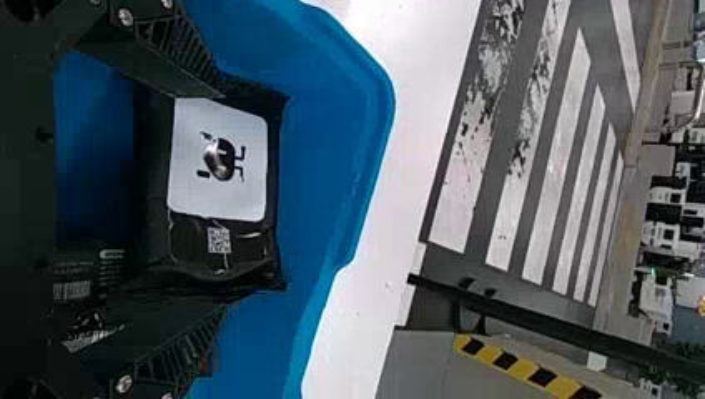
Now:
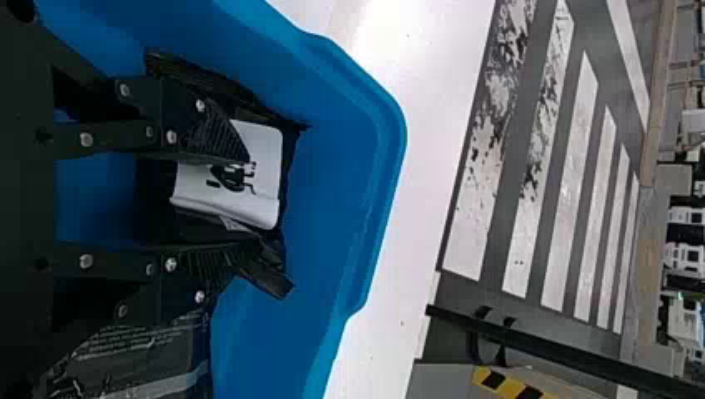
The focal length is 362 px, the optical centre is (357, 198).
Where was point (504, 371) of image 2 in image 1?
[483, 339]
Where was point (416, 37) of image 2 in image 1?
[407, 8]
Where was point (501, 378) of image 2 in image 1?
[480, 345]
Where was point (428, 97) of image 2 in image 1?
[416, 68]
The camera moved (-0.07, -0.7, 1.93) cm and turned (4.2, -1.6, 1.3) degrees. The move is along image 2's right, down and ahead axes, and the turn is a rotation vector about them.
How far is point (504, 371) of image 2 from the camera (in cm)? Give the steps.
In image 1: (483, 339)
Lens distortion: small
Without the rotation = (483, 339) rotated by (-4.2, 1.6, -1.3) degrees = (502, 369)
Parallax in x = 502 − 504 = -2 px, too small to triangulate
Depth ≈ 198.2 cm
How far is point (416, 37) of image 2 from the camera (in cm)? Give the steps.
In image 1: (407, 8)
Lens distortion: small
Without the rotation = (407, 8) rotated by (-4.2, 1.6, -1.3) degrees = (412, 39)
Parallax in x = 412 − 416 = -4 px, too small to triangulate
Depth ≈ 31.4 cm
